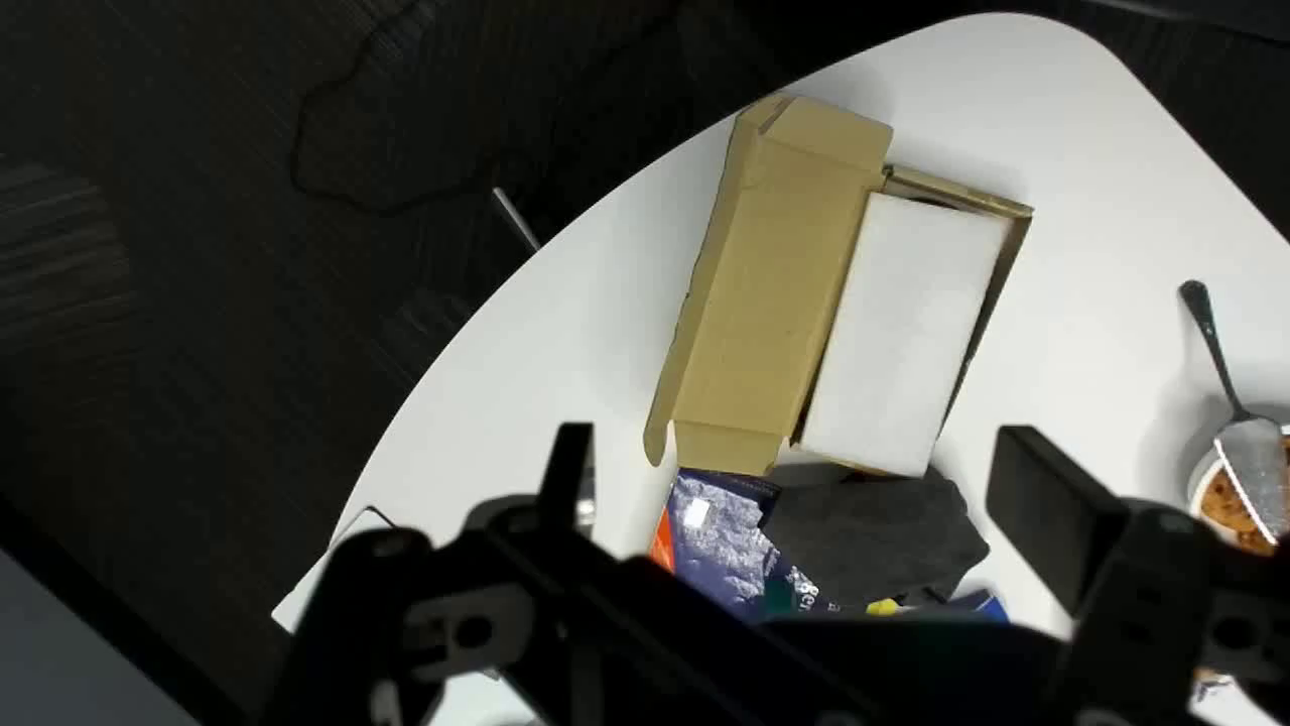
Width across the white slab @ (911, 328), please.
11.2 cm
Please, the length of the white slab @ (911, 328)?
23.1 cm
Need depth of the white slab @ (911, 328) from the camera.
62.2 cm
